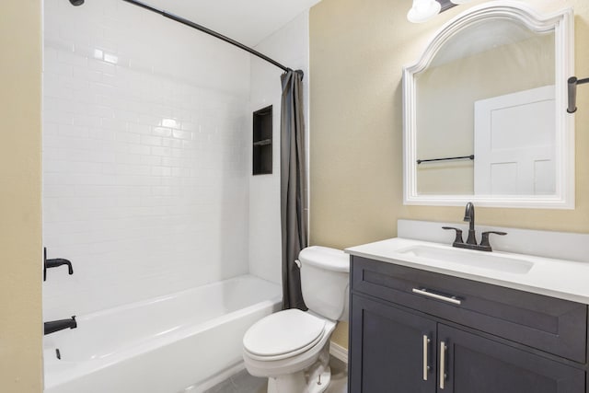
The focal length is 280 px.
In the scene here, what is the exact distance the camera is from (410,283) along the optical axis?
105 cm

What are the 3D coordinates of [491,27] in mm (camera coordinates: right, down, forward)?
(927, -795, 1293)

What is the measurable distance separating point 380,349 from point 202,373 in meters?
1.05

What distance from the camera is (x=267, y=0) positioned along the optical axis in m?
1.96

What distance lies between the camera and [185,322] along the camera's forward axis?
7.10ft

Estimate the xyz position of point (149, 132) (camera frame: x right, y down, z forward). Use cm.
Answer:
(-108, -48, 205)

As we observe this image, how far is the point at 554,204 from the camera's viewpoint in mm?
1120

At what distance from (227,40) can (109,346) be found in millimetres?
2095

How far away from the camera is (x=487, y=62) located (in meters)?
1.32

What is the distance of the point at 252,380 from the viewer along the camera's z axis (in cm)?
171

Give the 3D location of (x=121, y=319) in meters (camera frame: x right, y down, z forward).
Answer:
(-1.18, 0.84, 1.88)

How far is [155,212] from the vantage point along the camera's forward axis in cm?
209

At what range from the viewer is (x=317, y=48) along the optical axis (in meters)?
2.04

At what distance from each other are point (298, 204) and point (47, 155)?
160 cm

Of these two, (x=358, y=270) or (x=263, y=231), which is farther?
(x=263, y=231)

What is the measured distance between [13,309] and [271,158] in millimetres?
2068

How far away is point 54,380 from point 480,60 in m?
2.39

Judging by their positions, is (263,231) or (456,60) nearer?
(456,60)

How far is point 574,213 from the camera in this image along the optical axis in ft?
3.58

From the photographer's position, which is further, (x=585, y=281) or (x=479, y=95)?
(x=479, y=95)

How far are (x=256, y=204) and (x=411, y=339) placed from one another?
1793 millimetres

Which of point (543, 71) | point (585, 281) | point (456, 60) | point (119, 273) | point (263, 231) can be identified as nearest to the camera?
point (585, 281)

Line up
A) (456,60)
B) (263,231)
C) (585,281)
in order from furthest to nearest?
(263,231) → (456,60) → (585,281)
